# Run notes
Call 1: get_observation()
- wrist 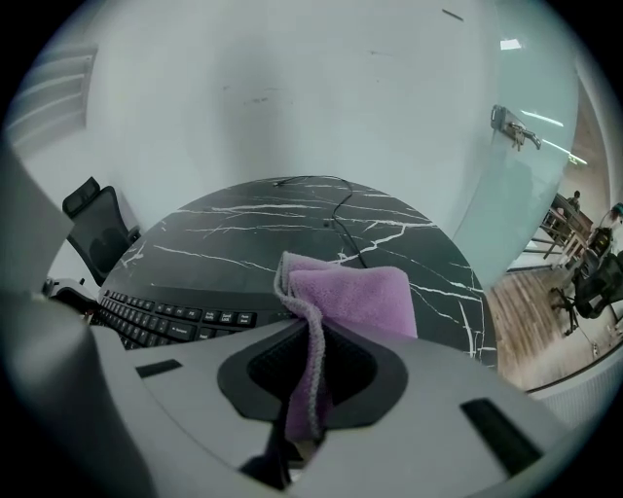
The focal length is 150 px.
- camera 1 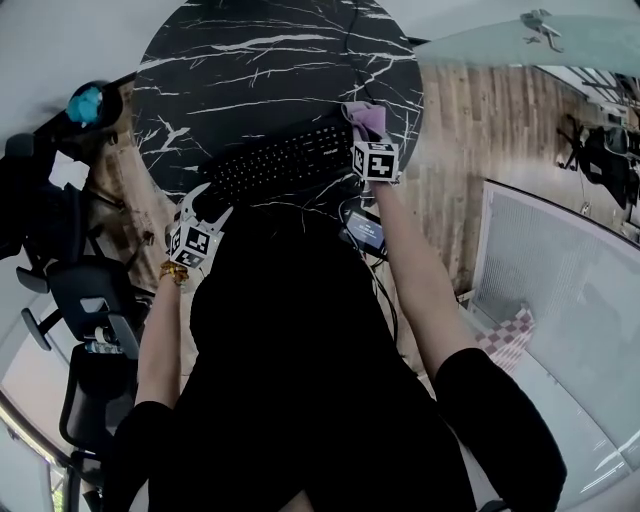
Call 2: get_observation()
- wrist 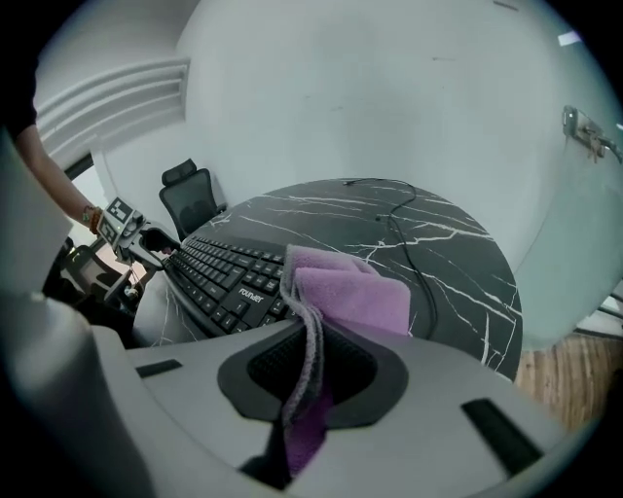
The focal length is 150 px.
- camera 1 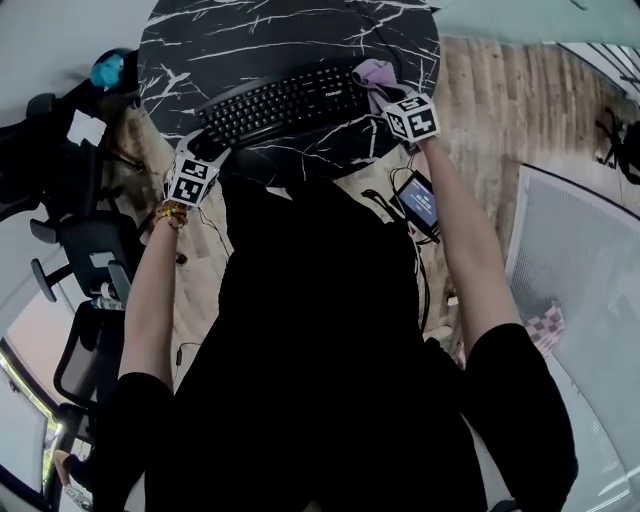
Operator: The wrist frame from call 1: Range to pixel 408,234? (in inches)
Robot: Approximately 9 inches.
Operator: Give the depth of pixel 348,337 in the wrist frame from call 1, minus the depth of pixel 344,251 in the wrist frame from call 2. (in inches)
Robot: -6 inches.
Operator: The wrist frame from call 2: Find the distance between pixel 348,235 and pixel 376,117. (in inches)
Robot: Approximately 18 inches.
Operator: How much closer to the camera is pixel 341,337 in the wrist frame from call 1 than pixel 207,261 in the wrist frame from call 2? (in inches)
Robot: 6 inches.
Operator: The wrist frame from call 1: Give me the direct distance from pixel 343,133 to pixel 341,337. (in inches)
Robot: Approximately 21 inches.
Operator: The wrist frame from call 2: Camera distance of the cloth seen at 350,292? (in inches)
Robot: Approximately 4 inches.
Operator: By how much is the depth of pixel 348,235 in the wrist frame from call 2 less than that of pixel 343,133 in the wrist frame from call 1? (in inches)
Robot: 6 inches.
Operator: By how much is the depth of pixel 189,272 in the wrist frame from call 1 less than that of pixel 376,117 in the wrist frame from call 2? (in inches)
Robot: 7 inches.
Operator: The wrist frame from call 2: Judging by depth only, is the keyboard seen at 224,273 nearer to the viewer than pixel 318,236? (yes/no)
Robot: Yes.
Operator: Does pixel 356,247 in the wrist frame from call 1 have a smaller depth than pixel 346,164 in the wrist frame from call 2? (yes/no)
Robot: Yes.
